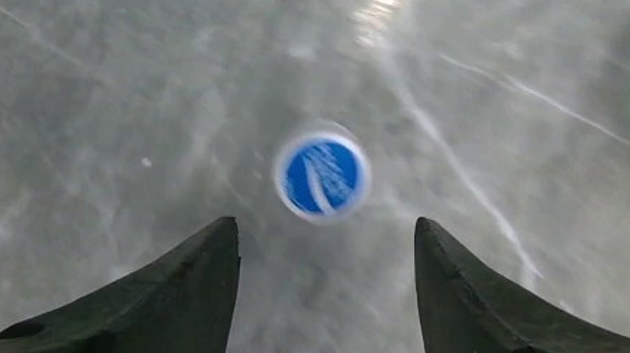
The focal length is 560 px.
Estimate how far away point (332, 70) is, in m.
0.179
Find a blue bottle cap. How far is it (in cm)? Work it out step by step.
Location: (322, 169)
Opposite edges: (322, 131), (322, 221)
Size in the image = 221 - 131 = 90 px
True size: about 2.9 cm
Depth = focal length * true size / size in the image = 560 * 2.9 / 90 = 18.0 cm
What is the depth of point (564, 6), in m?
0.185
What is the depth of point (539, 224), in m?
0.206
